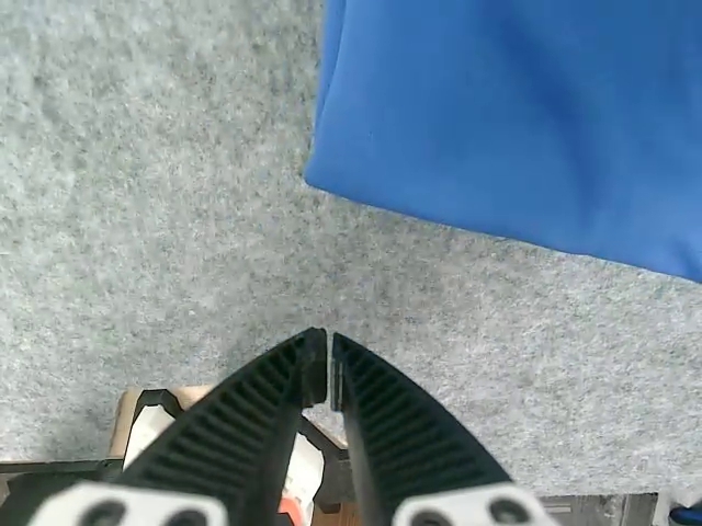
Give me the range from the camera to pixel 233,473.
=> around 3.3 inches
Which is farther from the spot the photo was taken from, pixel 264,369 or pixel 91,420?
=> pixel 91,420
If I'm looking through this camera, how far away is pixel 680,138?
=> around 6.3 inches
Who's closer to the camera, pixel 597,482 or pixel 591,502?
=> pixel 597,482
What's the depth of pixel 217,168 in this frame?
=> around 7.6 inches
